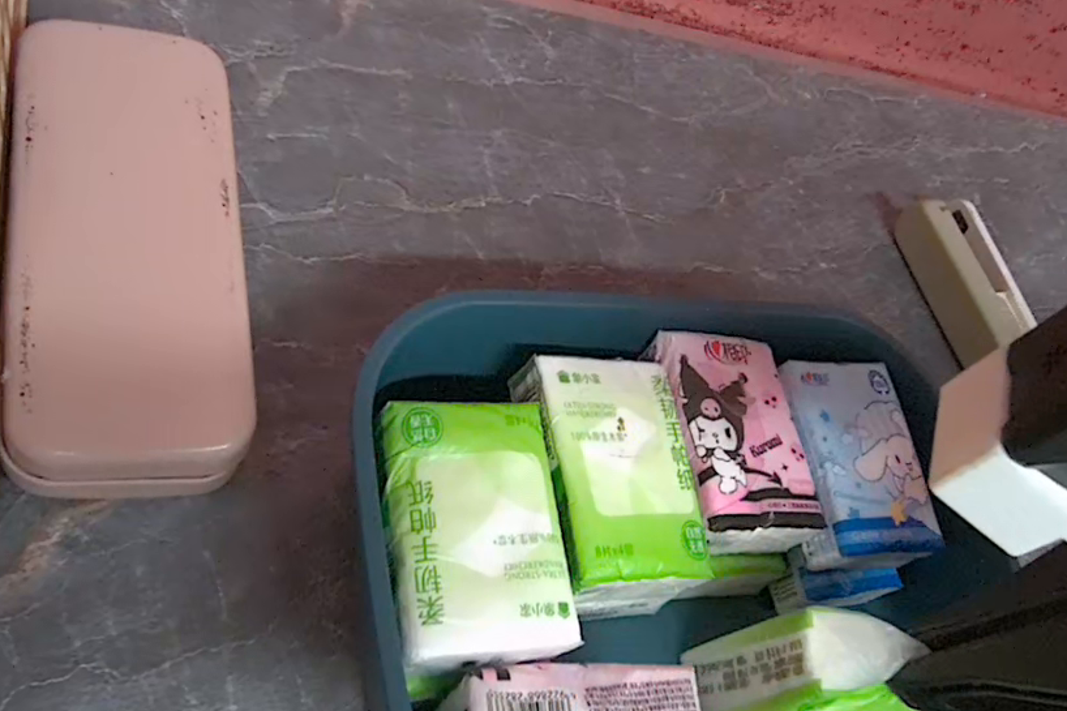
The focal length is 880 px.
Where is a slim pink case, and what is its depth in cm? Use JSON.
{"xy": [116, 252], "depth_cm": 28.0}
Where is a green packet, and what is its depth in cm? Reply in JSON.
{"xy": [795, 669], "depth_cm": 26.0}
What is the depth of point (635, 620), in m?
0.324
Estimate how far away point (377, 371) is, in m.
0.256
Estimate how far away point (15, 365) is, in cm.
25.2
